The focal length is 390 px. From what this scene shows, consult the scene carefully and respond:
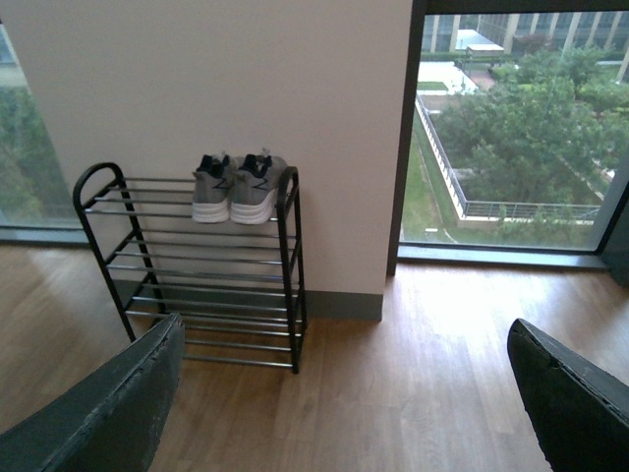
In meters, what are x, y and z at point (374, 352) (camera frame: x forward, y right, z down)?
(1.122, 0.172, 0.321)

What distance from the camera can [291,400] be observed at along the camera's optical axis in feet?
3.269

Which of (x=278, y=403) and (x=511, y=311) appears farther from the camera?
(x=511, y=311)

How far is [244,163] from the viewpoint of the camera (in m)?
0.781

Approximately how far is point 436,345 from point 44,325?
1.274 metres

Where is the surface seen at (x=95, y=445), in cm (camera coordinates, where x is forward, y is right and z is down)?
(6.5, -3.7, 3.5)

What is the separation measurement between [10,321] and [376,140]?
1.355 metres

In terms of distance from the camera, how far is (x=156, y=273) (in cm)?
105.9

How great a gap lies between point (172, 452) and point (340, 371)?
17.91 inches

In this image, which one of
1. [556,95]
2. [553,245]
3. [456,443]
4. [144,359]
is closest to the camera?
[144,359]

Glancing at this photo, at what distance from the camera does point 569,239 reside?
1367 mm

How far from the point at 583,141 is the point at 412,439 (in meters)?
0.993

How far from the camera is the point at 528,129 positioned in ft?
3.797

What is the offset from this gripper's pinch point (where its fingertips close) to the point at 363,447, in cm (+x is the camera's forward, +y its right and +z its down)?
(79.2, 10.3, 45.3)

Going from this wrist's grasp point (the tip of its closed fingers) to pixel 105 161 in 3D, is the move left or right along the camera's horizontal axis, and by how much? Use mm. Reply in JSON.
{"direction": "left", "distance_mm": 515}

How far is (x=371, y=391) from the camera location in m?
1.014

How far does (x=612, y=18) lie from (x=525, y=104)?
0.263 metres

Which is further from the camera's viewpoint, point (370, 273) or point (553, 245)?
point (553, 245)

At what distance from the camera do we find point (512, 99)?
1114 mm

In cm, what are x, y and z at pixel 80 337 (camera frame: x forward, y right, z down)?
(125.5, -75.9, 31.4)

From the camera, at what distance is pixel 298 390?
3.348ft

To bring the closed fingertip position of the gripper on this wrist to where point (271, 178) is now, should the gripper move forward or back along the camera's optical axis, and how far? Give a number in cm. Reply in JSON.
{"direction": "forward", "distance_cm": 69.2}

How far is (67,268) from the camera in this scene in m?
1.547

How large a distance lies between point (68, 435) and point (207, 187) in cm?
75.1

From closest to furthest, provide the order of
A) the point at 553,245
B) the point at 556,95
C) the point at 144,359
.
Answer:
1. the point at 144,359
2. the point at 556,95
3. the point at 553,245

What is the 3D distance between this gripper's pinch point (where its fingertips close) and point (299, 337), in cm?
107.3

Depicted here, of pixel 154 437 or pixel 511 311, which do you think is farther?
pixel 511 311
